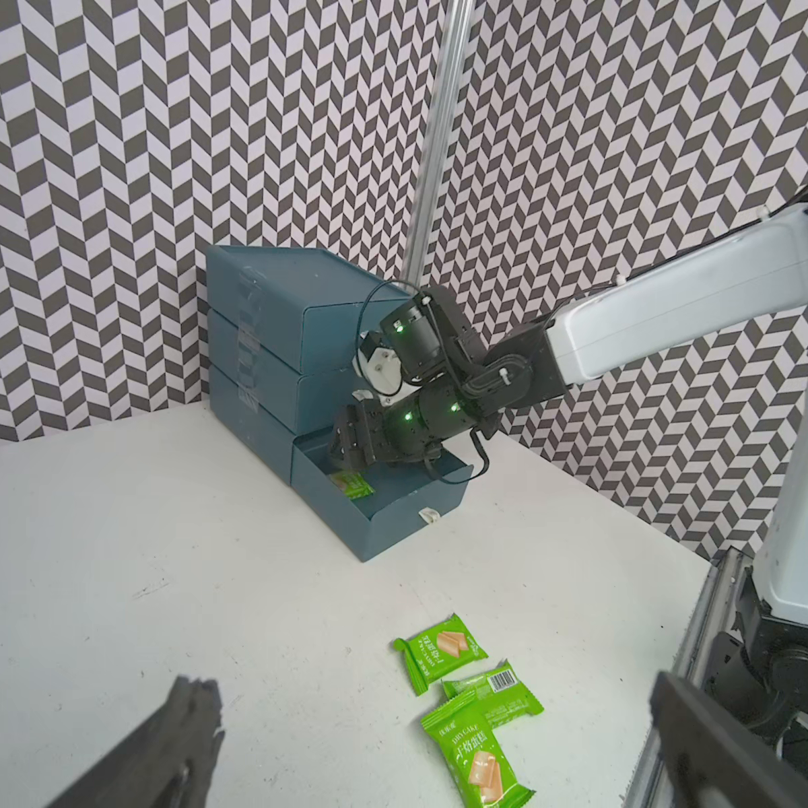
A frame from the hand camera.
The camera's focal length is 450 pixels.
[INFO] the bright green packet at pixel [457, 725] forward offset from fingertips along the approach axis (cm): 16.8
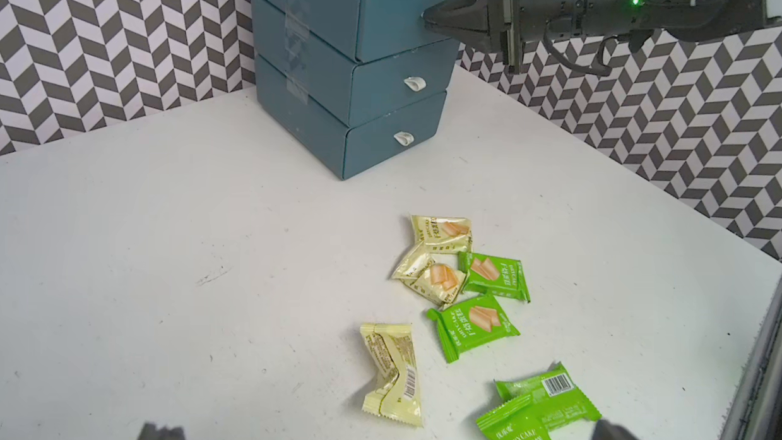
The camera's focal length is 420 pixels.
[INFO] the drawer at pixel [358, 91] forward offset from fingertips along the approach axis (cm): 40.6
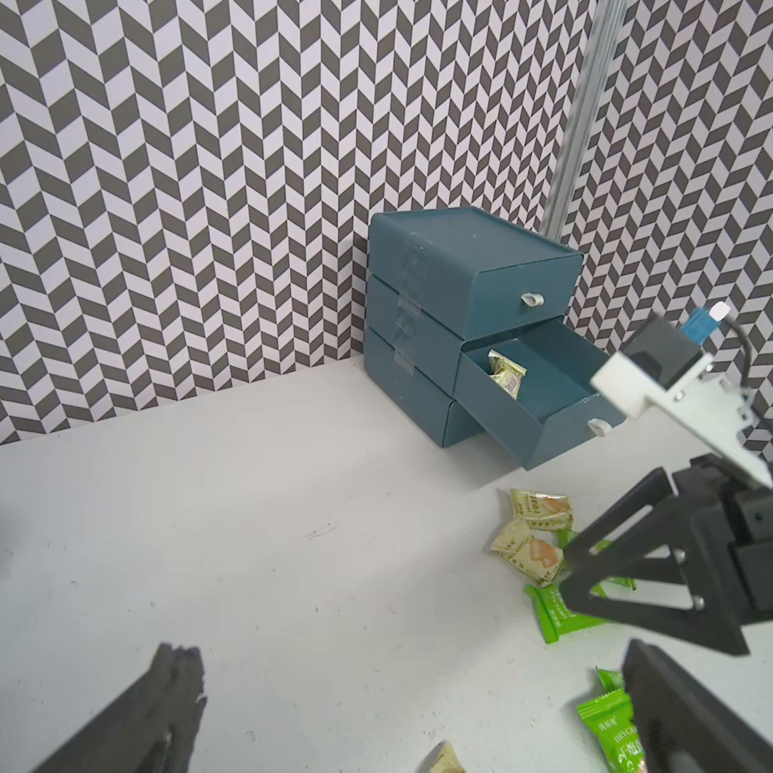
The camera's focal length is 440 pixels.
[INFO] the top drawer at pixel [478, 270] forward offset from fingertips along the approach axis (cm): 41.1
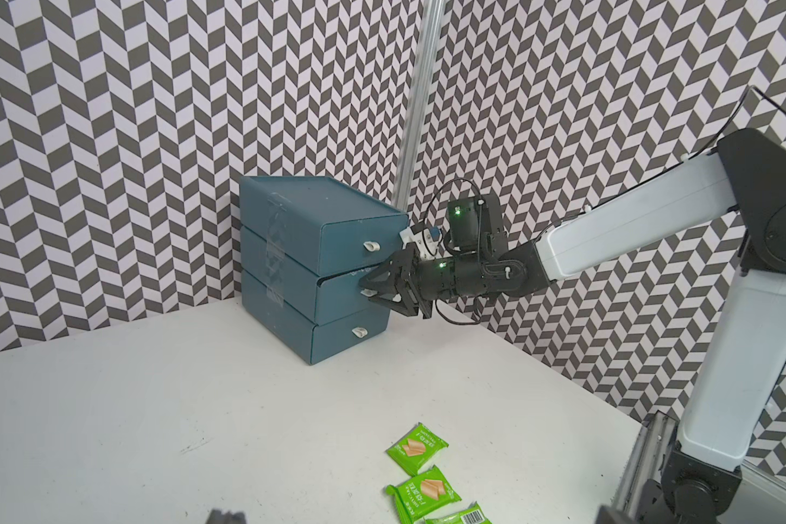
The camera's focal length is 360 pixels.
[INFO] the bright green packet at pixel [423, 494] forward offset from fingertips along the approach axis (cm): 23.4
